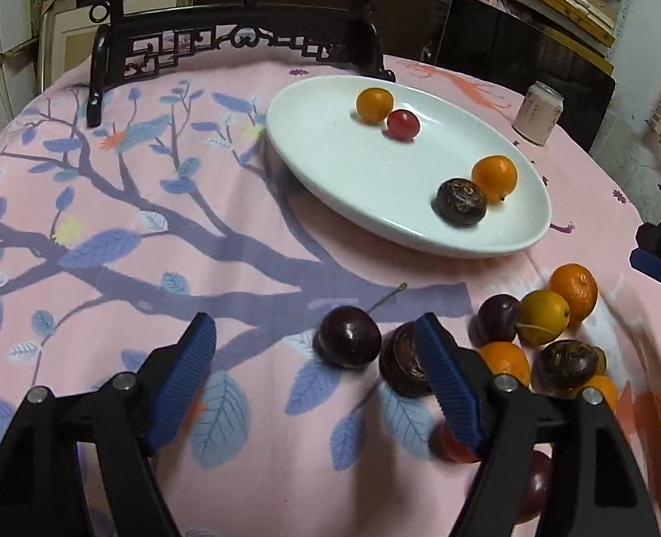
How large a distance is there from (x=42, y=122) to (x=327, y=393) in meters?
0.367

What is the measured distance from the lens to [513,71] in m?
0.970

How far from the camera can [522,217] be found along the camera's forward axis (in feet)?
0.791

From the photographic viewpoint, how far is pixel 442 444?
0.136 m

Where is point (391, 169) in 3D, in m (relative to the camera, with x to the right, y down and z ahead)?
(0.052, -0.082, 0.263)

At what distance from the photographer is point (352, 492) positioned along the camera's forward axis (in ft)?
0.390

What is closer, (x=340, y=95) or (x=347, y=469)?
(x=347, y=469)

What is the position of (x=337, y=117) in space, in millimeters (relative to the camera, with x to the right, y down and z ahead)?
(8, -145, 292)

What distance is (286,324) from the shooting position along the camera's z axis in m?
0.161

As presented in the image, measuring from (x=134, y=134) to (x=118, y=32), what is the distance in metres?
0.145

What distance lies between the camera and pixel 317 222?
0.210 m

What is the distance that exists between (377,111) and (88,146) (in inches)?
10.91

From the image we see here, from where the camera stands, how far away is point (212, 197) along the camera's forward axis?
20.4cm

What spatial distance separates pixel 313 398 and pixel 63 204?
21.2 cm

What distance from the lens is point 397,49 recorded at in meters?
0.958

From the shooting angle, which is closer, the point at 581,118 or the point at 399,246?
the point at 399,246

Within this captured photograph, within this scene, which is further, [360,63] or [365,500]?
[360,63]
